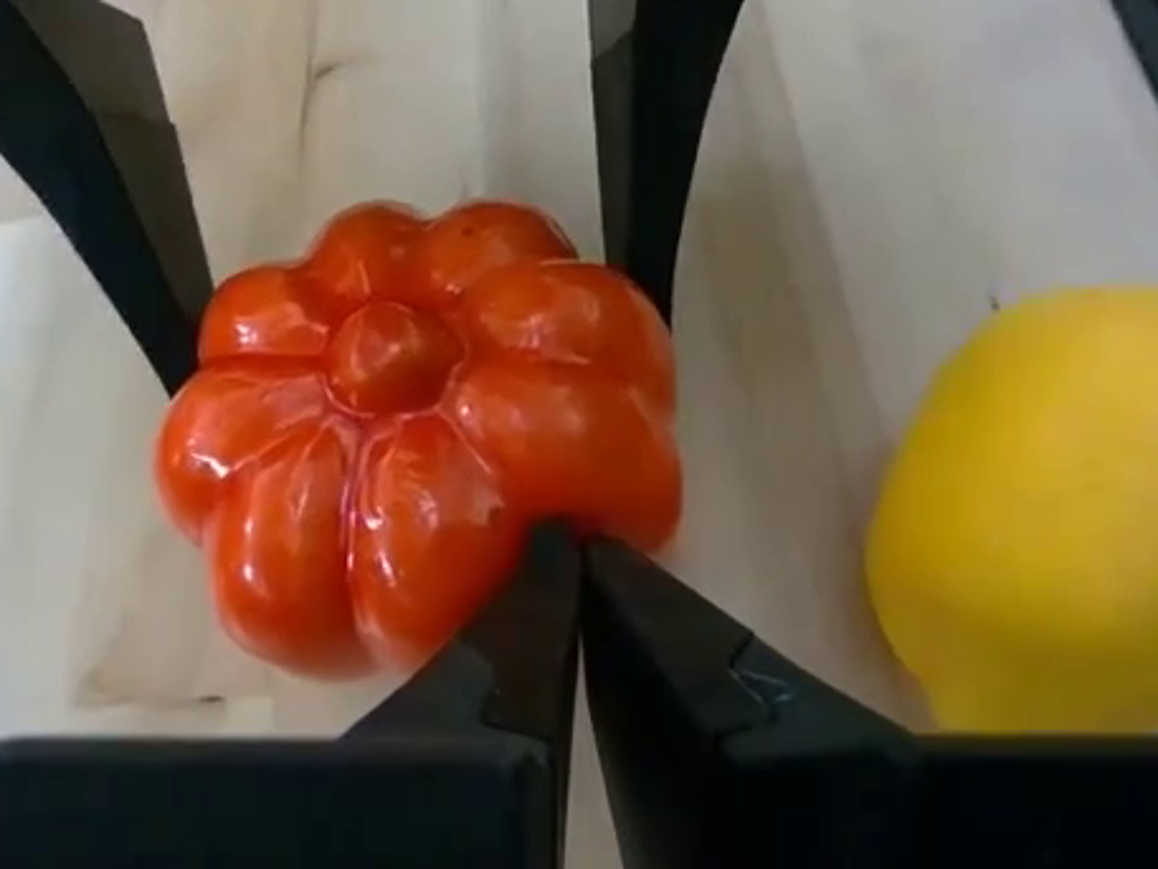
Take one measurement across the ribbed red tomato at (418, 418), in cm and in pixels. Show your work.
True size ≈ 6.8 cm
Edge pixels: (186, 531), (649, 307)
Size in pixels = √((649 − 186)² + (531 − 307)²) = 514 px
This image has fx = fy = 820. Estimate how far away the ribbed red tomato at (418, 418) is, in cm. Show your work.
Depth = focal length × true size ÷ size in pixels = 820 × 6.8 ÷ 514 = 10.8 cm
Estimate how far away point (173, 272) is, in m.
0.122
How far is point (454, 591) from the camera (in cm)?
9.5
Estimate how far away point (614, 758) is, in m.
0.084
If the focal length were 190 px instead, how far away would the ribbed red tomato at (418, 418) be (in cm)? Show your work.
Depth = focal length × true size ÷ size in pixels = 190 × 6.8 ÷ 514 = 2.5 cm
